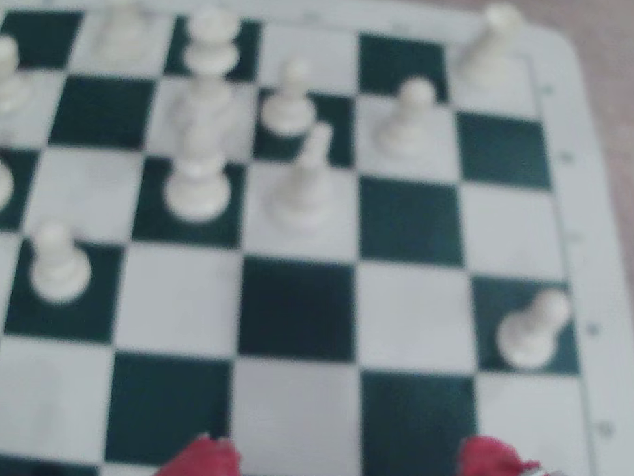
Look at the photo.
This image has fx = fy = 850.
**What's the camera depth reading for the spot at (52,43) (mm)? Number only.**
305

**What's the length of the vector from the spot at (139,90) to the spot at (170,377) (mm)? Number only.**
112

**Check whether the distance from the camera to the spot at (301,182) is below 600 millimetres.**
yes

